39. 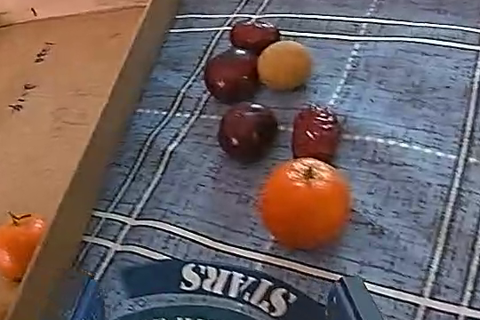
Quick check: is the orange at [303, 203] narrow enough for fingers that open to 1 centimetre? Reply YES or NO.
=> NO.
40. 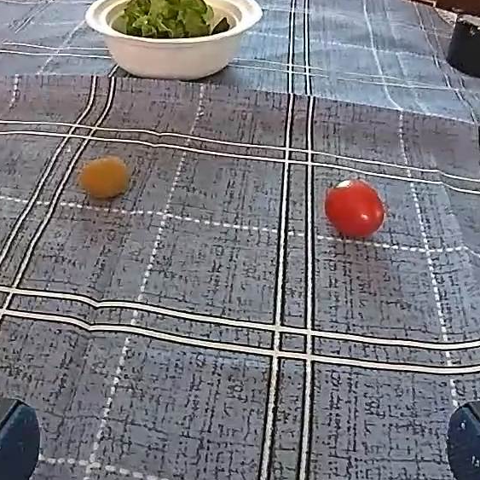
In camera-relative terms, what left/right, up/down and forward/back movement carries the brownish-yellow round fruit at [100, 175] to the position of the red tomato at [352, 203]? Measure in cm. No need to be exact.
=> Right 15 centimetres, then down 2 centimetres, then back 1 centimetre.
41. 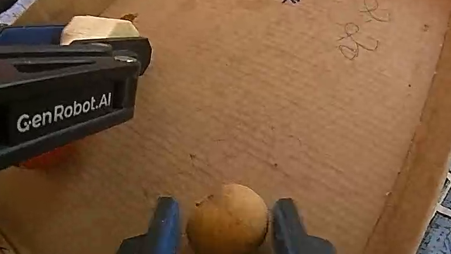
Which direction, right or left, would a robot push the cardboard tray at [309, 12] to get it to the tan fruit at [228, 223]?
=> Left.
